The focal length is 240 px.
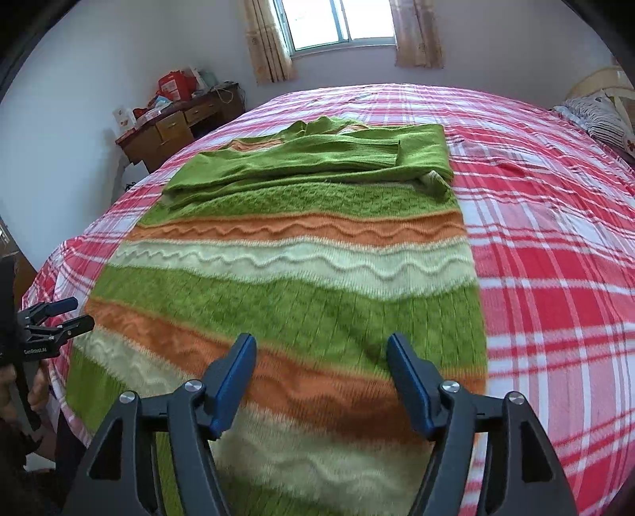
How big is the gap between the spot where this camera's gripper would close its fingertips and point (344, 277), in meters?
0.041

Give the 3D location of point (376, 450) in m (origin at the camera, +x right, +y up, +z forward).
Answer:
(0.025, -0.078, 0.085)

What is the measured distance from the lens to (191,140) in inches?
59.00

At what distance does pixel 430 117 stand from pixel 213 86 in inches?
88.99

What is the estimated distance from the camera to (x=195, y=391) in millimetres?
64

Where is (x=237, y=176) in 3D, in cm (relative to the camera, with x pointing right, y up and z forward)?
(-9.8, 11.6, 26.5)

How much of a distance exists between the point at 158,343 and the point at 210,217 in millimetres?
140

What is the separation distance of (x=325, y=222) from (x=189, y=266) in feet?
0.395

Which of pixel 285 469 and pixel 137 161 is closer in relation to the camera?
pixel 285 469

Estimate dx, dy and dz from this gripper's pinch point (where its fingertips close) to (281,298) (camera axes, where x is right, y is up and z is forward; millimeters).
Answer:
(-24, 21, 15)

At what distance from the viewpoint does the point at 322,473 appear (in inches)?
3.19

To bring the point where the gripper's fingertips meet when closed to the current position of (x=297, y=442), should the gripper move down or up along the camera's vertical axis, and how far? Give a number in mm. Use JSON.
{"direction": "down", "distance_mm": 40}

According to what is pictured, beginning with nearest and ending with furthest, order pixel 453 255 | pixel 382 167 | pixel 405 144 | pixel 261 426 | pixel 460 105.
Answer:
pixel 261 426 → pixel 453 255 → pixel 382 167 → pixel 405 144 → pixel 460 105

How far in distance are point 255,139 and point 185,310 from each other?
393 mm

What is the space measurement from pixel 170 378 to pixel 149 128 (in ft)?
6.101

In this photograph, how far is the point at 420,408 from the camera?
62 mm

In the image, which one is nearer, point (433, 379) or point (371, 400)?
point (433, 379)

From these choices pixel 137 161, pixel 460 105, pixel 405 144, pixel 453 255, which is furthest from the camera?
pixel 137 161

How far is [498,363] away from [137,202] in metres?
0.564

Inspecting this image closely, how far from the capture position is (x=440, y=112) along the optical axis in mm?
418

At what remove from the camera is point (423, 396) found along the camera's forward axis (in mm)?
65

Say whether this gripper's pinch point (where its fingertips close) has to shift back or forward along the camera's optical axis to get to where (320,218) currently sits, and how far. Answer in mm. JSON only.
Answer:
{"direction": "forward", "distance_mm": 61}

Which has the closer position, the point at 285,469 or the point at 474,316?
the point at 285,469

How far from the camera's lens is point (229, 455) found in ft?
0.289

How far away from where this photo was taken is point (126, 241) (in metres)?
0.264

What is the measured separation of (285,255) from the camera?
0.559 ft

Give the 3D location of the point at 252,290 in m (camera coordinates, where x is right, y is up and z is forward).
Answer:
(-0.044, -0.011, 0.156)
